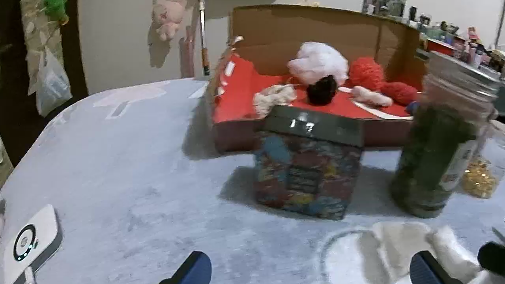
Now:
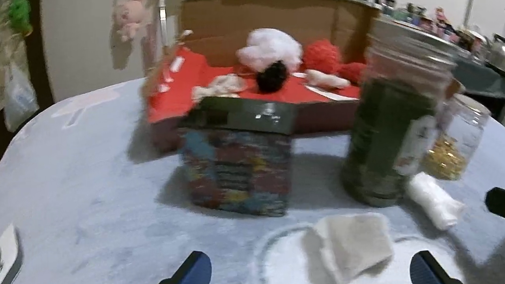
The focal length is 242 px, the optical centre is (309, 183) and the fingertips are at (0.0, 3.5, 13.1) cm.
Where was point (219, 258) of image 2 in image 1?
[283, 253]
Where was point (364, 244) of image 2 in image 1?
[412, 248]
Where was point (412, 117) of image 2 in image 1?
[459, 141]
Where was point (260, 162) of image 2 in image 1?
[332, 169]
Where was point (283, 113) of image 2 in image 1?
[352, 127]
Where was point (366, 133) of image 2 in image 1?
[419, 152]
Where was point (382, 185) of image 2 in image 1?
[428, 198]
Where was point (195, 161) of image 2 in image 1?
[268, 163]
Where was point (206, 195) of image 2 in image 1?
[273, 195]
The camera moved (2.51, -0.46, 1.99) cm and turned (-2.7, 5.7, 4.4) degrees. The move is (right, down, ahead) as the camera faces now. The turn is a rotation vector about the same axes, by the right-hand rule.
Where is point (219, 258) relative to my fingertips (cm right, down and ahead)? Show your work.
Same point in image 1: (283, 253)
Lens distortion: too large to triangulate
Depth by eye: about 13.3 cm
Right of the camera: about -5.4 cm
Down from the camera: about 4.5 cm
From the fingertips = (right, down, depth) - fingertips = (-5.4, 4.5, 13.3) - (0.0, 3.5, 13.1) = (-5.4, 1.0, 0.2) cm
Would closing now pinch that exact spot? no
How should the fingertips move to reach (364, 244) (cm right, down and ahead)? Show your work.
Same point in image 1: (412, 248)
Lens distortion: too large to triangulate
Depth by eye: about 13.7 cm
Right of the camera: about 3.2 cm
Down from the camera: about 3.6 cm
From the fingertips = (right, down, depth) - fingertips = (3.2, 3.6, 13.7) - (0.0, 3.5, 13.1) = (3.2, 0.1, 0.6) cm
Would closing now pinch that exact spot? maybe
